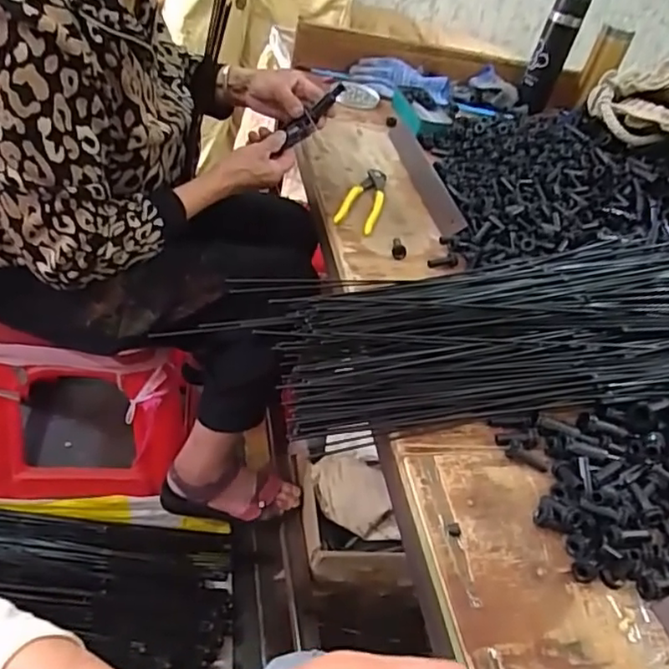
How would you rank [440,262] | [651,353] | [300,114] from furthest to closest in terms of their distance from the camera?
[300,114] > [440,262] > [651,353]

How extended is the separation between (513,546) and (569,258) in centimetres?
41.9

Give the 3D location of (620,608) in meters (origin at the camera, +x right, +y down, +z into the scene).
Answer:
(0.219, 0.209, 0.462)

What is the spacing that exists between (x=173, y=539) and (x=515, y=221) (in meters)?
0.844

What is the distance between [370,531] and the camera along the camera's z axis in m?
1.038

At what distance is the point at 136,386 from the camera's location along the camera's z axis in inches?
39.46

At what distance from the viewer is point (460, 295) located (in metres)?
0.653

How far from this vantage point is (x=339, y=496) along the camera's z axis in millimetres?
1066

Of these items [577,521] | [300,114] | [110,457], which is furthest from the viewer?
[110,457]

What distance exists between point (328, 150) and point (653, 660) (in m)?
0.760

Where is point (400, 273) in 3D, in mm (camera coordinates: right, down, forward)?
(80, -75, 737)

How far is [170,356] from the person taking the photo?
99.5cm

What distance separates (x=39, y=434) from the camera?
4.173 ft

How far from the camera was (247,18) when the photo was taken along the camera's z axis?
1939 mm

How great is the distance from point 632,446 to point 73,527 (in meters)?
0.971

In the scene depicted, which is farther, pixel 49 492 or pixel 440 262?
pixel 49 492

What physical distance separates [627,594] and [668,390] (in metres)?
0.235

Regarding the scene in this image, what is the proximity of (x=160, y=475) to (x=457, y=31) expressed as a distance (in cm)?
208.1

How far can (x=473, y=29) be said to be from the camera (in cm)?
247.0

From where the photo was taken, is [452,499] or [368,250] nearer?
[452,499]

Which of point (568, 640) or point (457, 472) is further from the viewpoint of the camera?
point (457, 472)

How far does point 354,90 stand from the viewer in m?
1.131

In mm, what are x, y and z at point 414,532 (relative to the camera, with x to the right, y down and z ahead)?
(67, 165, 504)
